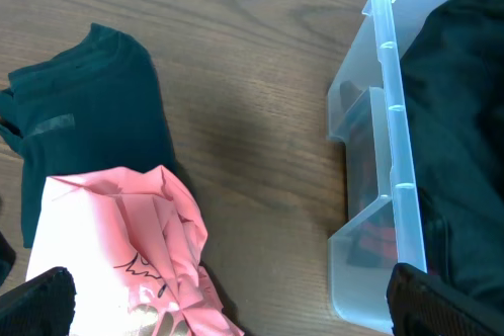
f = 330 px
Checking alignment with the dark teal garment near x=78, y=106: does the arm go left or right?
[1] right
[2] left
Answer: 2
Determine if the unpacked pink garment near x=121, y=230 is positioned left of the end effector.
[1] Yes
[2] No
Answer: 1
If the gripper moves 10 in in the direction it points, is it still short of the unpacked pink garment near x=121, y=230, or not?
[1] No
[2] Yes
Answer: 1
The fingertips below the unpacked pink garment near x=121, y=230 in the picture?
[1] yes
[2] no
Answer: 1
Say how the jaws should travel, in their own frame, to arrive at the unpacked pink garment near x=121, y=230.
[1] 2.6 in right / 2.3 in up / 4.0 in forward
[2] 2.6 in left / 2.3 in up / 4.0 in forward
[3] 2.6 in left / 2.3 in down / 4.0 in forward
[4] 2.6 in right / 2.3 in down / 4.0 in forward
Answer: 3
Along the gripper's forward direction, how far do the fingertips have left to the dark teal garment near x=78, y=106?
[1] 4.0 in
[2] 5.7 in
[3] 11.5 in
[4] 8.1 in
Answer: 4
